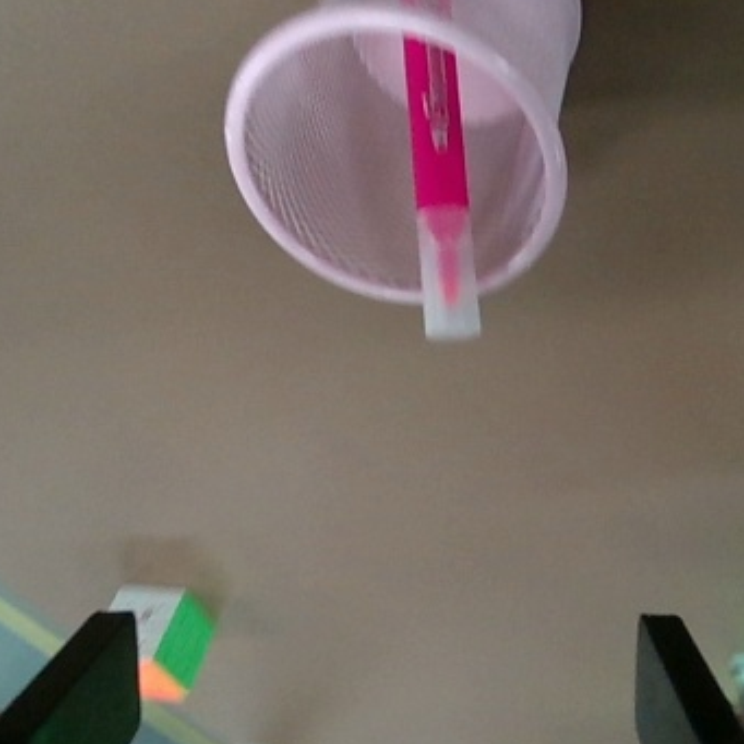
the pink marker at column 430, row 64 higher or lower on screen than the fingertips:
higher
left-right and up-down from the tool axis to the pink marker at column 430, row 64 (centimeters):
right 1, up 12
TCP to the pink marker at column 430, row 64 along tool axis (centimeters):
8
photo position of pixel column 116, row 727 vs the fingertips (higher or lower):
lower
